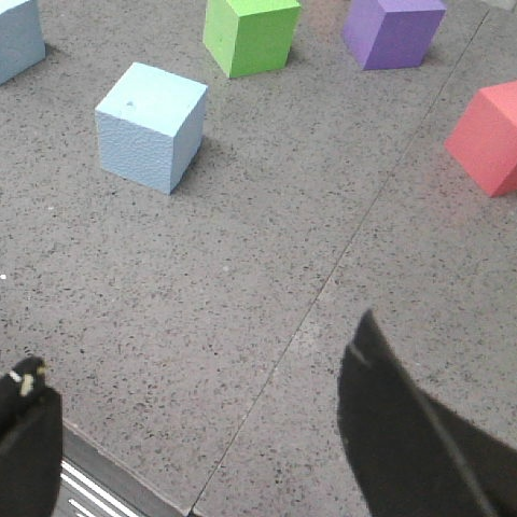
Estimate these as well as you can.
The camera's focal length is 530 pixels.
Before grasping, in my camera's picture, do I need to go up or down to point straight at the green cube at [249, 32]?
Up
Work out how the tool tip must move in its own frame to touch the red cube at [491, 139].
23 centimetres to the right, then 0 centimetres up, then 32 centimetres forward
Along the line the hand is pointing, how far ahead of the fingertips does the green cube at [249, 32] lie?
39 centimetres
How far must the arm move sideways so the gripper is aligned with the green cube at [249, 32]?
5 centimetres to the right
